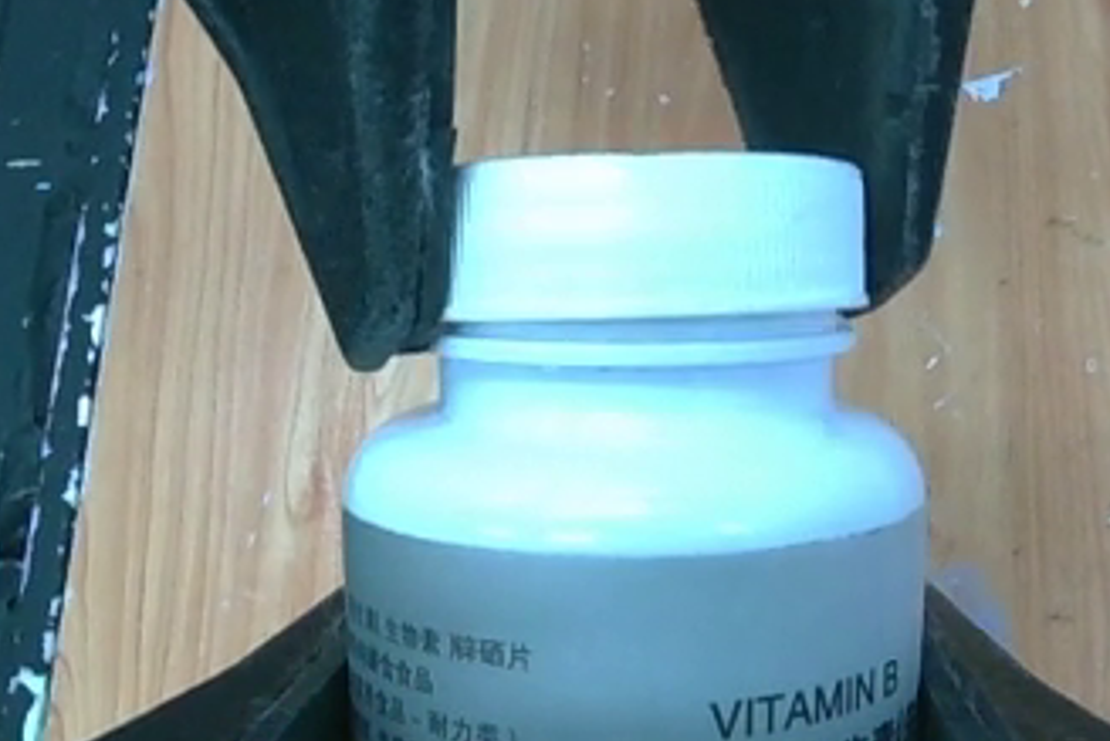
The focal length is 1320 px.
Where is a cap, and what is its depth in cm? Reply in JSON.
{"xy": [583, 235], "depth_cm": 9.5}
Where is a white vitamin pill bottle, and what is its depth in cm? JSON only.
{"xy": [634, 559], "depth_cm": 9.3}
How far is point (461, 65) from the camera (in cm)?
35.3
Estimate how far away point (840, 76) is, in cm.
10.8
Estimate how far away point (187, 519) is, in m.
0.322
